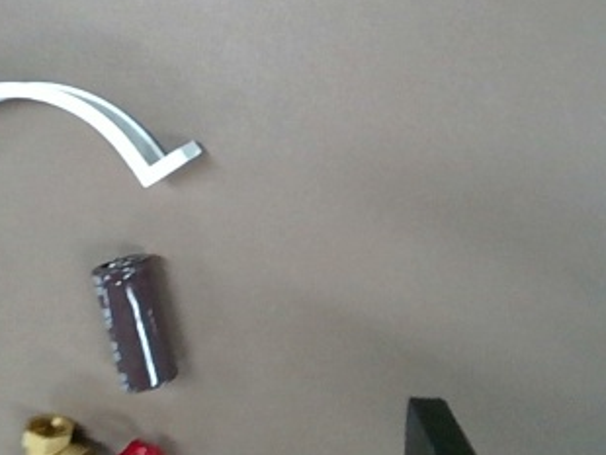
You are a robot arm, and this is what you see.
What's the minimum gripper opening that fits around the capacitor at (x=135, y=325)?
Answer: Something like 29 millimetres.
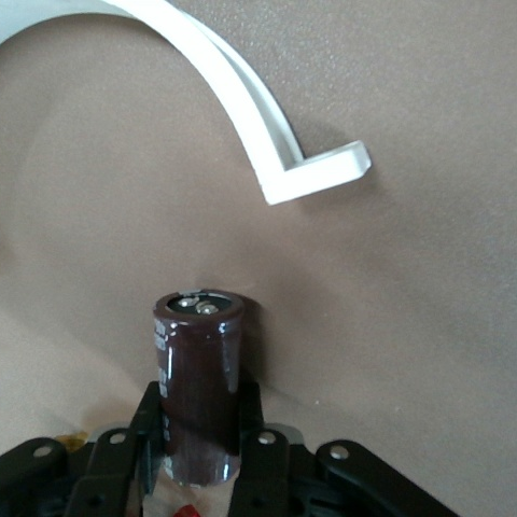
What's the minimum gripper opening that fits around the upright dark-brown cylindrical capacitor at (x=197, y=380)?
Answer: Something like 26 millimetres.
